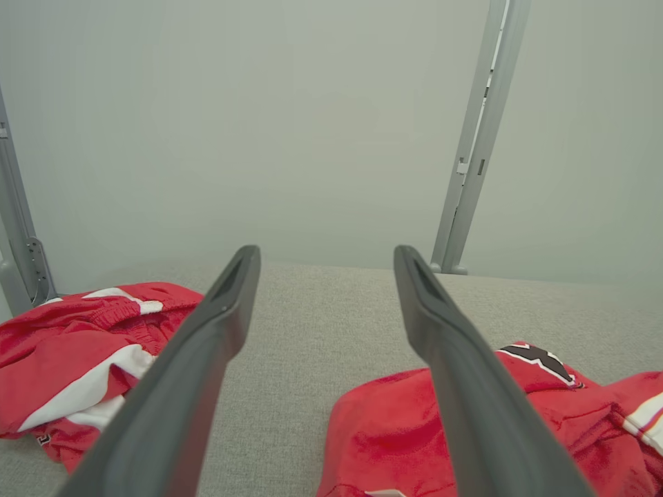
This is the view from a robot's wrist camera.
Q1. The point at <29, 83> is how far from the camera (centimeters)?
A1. 60.8 centimeters

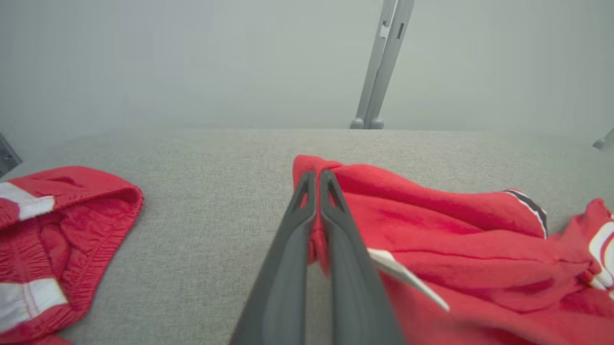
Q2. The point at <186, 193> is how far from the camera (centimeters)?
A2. 24.2 centimeters

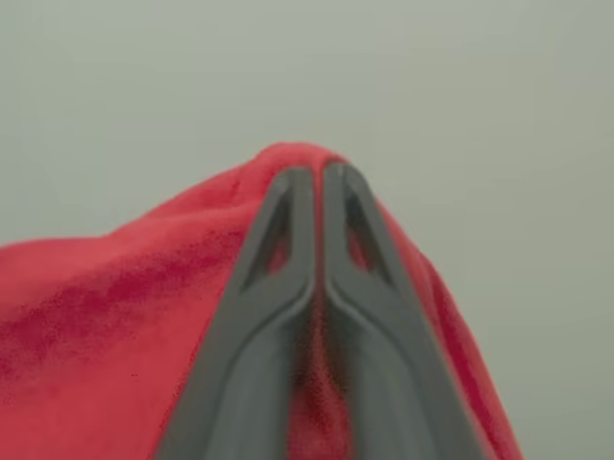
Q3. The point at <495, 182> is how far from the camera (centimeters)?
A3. 58.6 centimeters

